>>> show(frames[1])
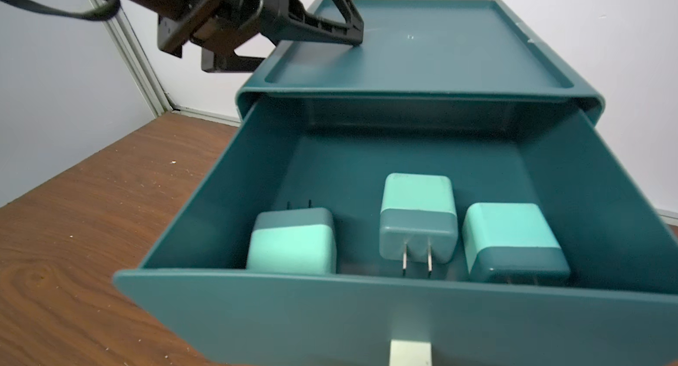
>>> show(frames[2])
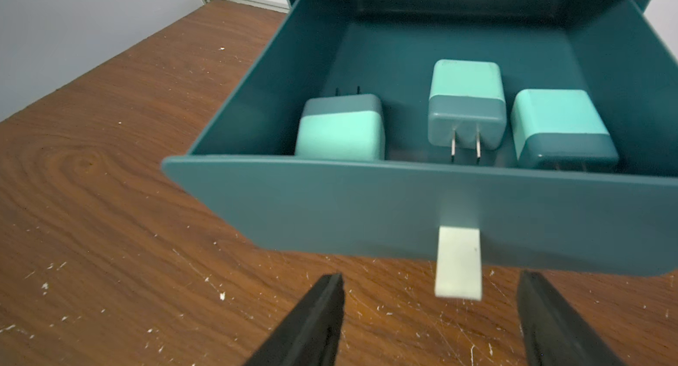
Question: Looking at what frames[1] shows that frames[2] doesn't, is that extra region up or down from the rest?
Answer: up

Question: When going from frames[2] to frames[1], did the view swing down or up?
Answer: up

